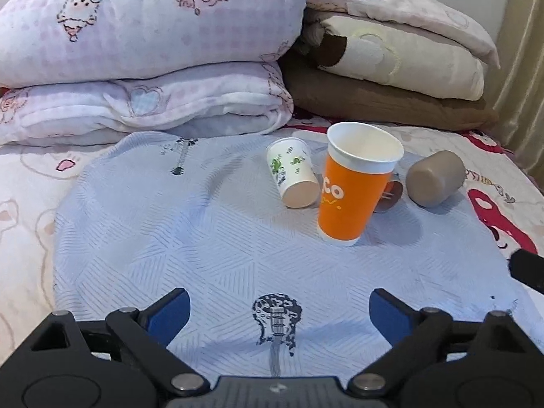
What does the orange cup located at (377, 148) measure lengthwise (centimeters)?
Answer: 14.8 centimeters.
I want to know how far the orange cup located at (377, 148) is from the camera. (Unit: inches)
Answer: 13.4 inches.
